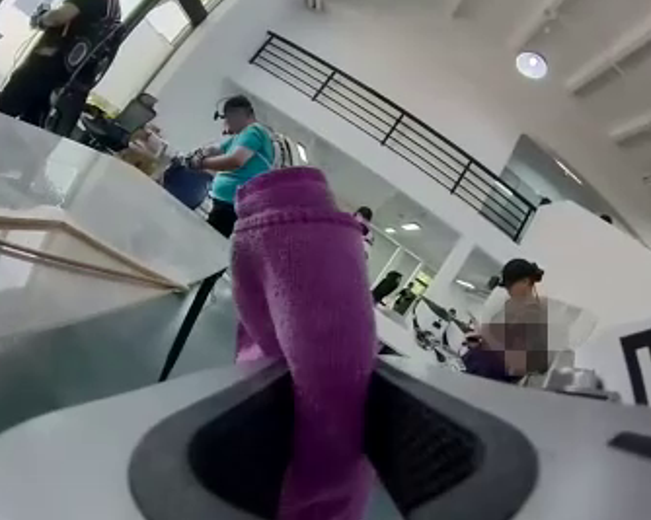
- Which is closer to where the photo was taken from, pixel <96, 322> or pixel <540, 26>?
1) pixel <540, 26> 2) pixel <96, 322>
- 2
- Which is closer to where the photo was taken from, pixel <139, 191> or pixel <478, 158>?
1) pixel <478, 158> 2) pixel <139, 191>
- 2
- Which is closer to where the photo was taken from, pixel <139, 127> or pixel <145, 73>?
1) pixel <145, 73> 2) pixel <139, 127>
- 2
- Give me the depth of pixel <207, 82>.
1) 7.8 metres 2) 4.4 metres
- 2
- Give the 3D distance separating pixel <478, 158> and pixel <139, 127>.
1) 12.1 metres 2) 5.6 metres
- 2
